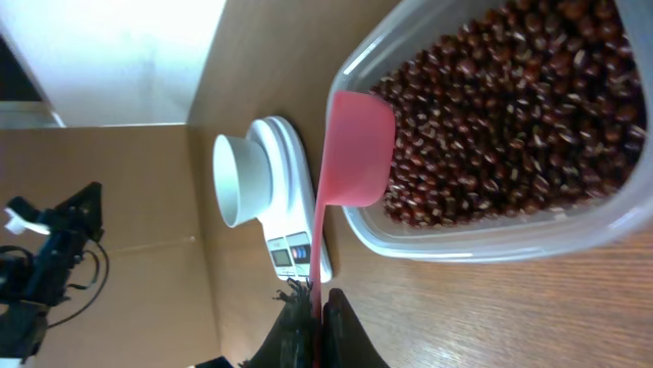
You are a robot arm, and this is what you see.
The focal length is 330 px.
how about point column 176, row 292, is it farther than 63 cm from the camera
yes
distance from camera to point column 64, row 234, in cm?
54.8
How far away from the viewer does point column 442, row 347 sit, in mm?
253
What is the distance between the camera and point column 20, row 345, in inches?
19.0
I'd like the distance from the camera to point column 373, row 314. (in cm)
32.5
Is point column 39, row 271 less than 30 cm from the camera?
no
